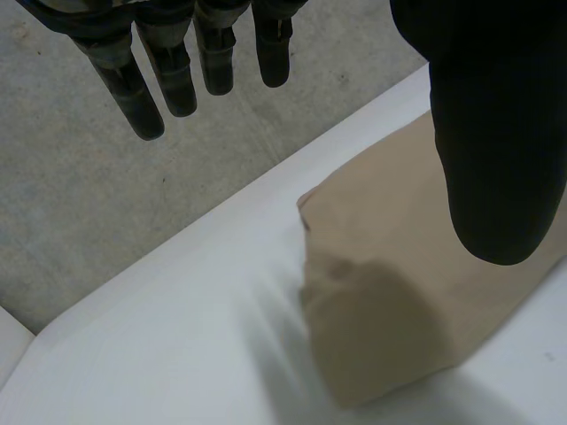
Between the point at 124,197 and the point at 231,272, the one lying at greater depth is the point at 124,197.
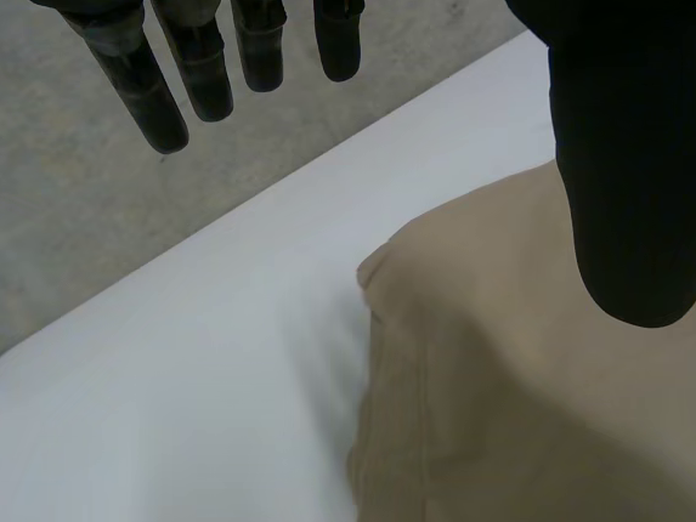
Between the point at 333,478 and the point at 390,58, the one lying at greater depth is the point at 390,58.
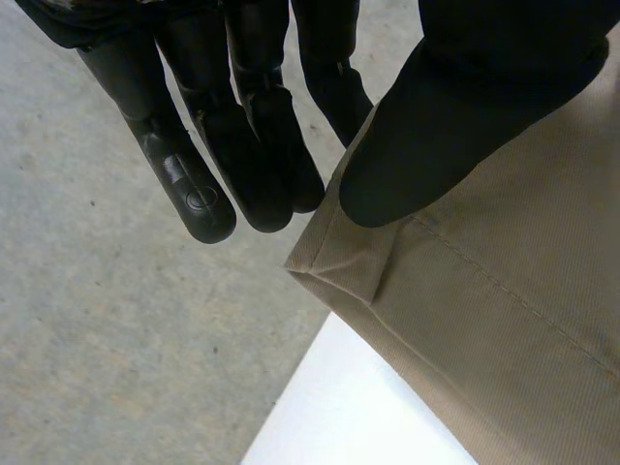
Between the point at 43,418 and the point at 382,425, the one lying at greater depth is the point at 43,418.
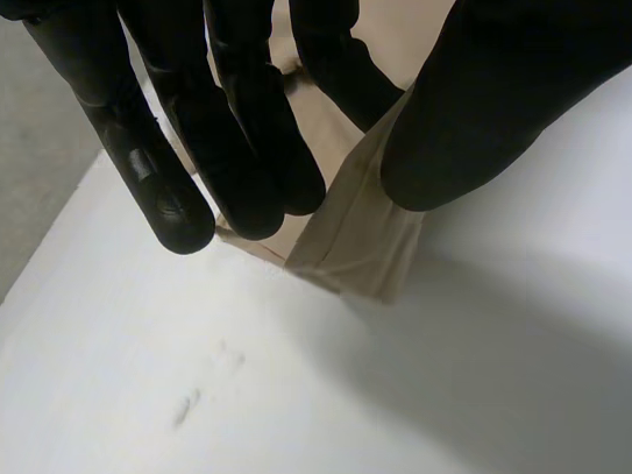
Between the point at 96,348 and the point at 438,309, the one lying at greater depth is the point at 96,348.
